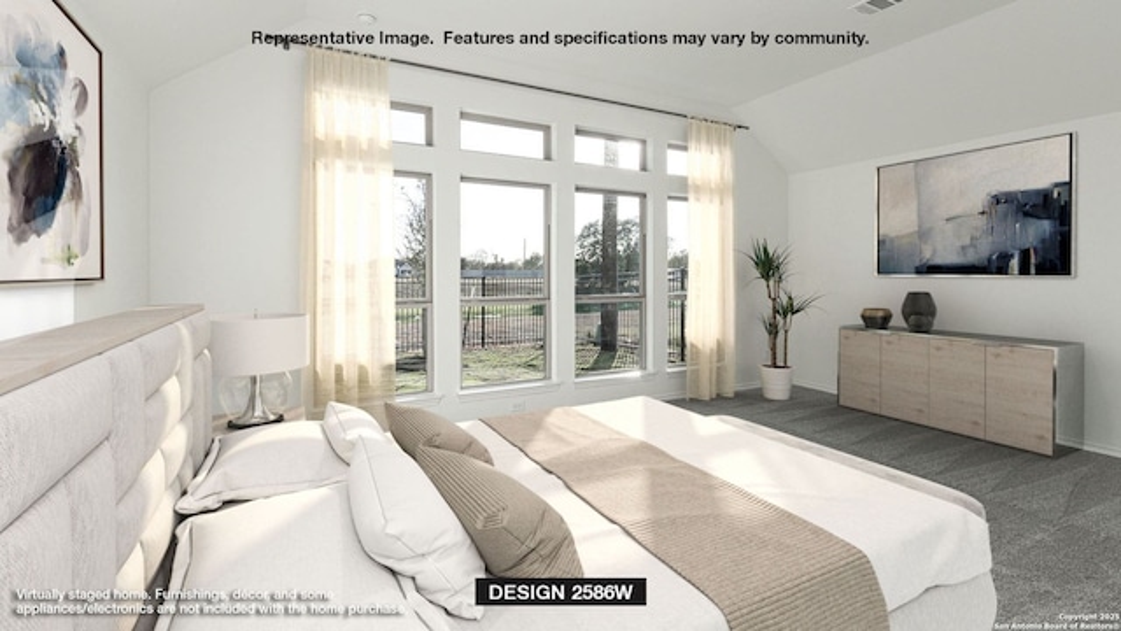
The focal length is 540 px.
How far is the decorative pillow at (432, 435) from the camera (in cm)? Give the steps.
Edges: (385, 405), (492, 464)
Physical size ≈ 42.0 cm
Apparent size = sqrt((492 - 385)^2 + (464 - 405)^2) = 122 px
Depth = focal length * physical size / apparent size = 540 * 42.0 / 122 = 185.9 cm
